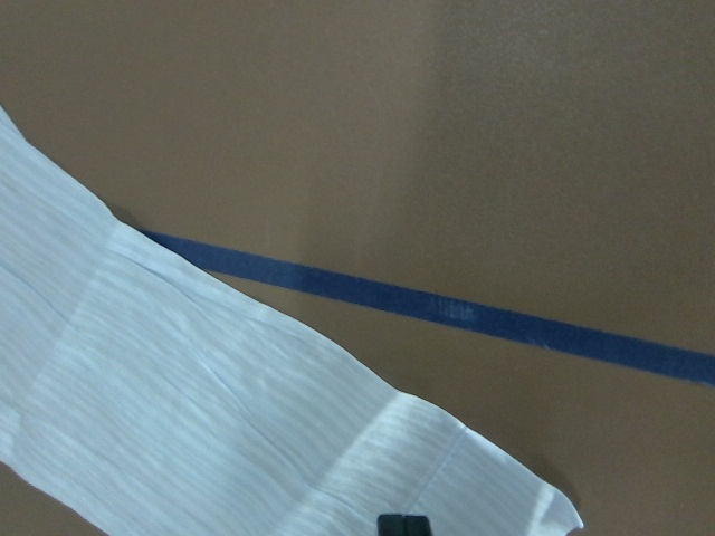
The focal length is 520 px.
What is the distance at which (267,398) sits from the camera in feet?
0.64

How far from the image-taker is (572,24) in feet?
0.55

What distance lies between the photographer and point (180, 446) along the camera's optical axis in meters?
0.20

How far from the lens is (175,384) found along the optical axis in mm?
203

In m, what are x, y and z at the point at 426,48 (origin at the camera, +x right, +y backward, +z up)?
(0.023, -0.177, 0.075)

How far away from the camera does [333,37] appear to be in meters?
0.18

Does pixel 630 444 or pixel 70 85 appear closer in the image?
pixel 630 444

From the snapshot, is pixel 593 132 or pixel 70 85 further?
pixel 70 85

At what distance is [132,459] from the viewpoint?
0.684 feet

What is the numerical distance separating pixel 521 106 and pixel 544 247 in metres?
0.05

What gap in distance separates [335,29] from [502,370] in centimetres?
13.3

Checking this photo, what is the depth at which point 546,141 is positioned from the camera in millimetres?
171

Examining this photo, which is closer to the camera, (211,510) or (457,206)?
(457,206)

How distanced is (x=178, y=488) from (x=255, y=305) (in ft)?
0.27

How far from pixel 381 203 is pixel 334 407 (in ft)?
0.25

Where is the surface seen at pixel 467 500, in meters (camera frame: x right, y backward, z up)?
(0.038, -0.181, -0.082)

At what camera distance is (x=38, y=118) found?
20.9 cm

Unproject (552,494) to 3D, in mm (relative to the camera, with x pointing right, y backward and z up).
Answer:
(65, -175, -77)

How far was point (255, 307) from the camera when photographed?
195 millimetres

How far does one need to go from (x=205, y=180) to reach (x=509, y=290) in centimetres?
11.9

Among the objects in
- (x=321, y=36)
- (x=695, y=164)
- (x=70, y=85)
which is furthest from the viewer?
(x=70, y=85)

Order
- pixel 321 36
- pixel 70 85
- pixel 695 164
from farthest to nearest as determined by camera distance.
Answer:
pixel 70 85 > pixel 321 36 > pixel 695 164

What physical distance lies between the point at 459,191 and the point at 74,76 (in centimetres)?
15.8
